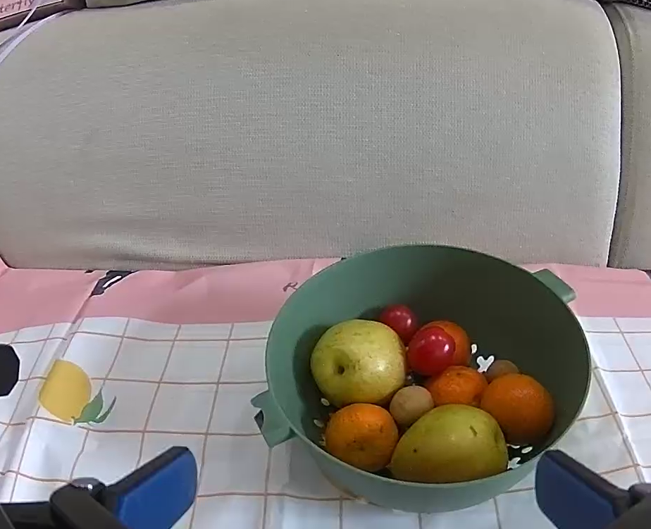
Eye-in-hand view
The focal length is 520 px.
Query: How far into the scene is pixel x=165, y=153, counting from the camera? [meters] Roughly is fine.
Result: about 0.53 m
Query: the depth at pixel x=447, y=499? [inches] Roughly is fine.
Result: about 10 in
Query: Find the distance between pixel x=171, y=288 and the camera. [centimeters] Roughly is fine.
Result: about 50 cm
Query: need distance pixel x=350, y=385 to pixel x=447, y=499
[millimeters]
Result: about 103 mm
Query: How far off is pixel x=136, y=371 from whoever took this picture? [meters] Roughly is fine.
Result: about 0.40 m
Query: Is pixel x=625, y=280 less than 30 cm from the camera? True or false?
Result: false
